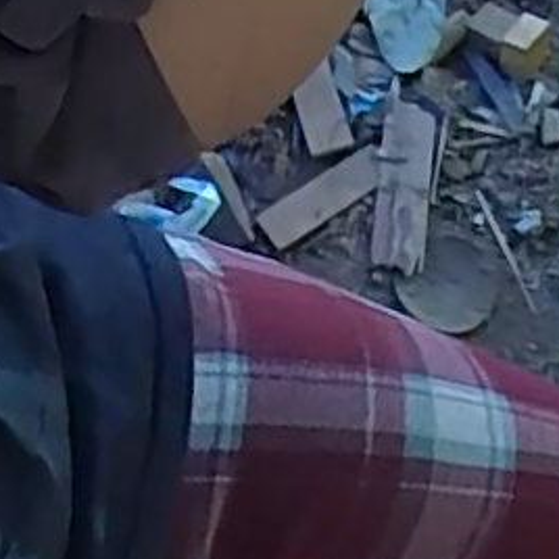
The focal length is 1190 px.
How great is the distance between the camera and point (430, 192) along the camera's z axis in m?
1.175

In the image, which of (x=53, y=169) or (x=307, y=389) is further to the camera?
(x=307, y=389)

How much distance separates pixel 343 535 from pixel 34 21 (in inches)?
13.21

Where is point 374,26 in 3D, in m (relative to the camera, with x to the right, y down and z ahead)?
(0.099, -0.265, 1.226)

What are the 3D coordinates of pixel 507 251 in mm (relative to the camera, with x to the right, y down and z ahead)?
(221, -27, 1144)

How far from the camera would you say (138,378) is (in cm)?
51.2

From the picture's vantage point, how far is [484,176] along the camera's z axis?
46.39 inches

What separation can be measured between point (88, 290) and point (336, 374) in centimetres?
11.7

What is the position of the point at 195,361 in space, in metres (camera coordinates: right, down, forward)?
(-0.037, 0.036, 0.522)

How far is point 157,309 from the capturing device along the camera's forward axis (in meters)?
0.522

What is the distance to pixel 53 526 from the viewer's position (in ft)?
1.453

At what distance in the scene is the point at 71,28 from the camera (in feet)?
0.929

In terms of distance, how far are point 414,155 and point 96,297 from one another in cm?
71.0

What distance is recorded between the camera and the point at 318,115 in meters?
1.183

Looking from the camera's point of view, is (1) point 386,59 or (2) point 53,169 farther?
(1) point 386,59

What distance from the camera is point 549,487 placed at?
0.575 meters

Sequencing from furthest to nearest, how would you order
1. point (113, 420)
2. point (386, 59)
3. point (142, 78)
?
point (386, 59), point (113, 420), point (142, 78)

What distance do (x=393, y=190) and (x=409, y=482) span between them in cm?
65.1

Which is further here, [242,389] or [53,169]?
[242,389]

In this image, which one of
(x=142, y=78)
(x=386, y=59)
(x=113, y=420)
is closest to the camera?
(x=142, y=78)

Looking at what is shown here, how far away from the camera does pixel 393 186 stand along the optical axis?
1.164m

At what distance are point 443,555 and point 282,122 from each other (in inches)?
26.97

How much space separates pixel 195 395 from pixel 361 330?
0.301ft
